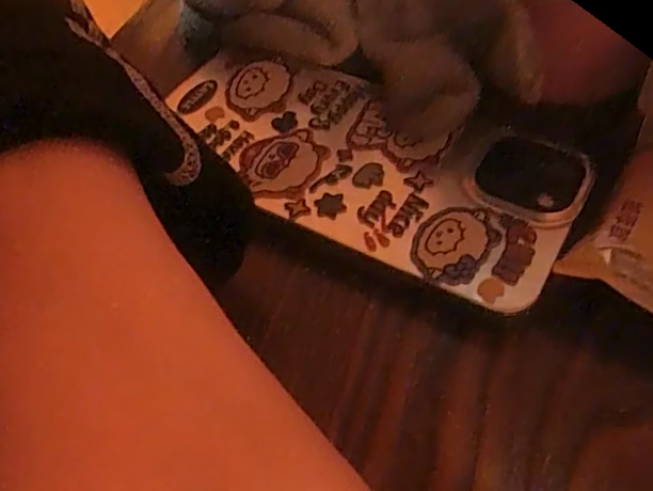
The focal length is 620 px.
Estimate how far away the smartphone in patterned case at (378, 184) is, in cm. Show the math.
Edge pixels: (166, 102), (567, 237)
Physical size ≈ 13.6 cm
Size in pixels = sqrt((567 - 166)^2 + (237 - 102)^2) = 423 px
Depth = focal length * physical size / size in pixels = 620 * 13.6 / 423 = 19.9 cm
